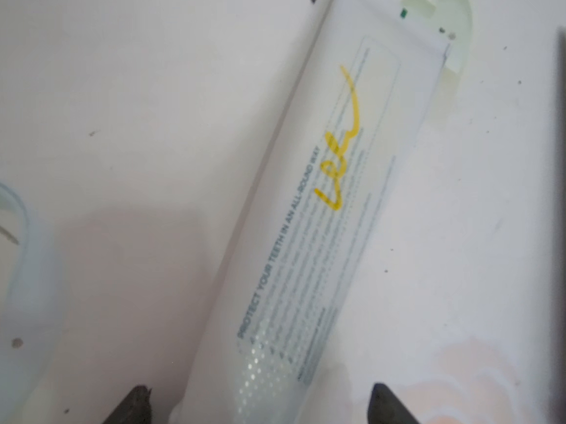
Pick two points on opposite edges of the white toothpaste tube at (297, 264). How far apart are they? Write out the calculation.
Physical size: about 3.8 cm
Opposite edges: (235, 242), (351, 283)
Size in pixels = sqrt((351 - 235)^2 + (283 - 242)^2) = 123 px
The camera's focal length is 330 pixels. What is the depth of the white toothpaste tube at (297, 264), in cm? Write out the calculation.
Depth = focal length * physical size / size in pixels = 330 * 3.8 / 123 = 10.2 cm
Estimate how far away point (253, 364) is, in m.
0.09
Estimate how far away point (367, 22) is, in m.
0.11
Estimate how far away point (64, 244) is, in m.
0.10
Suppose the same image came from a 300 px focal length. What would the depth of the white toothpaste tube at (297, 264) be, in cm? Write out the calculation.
Depth = focal length * physical size / size in pixels = 300 * 3.8 / 123 = 9.3 cm
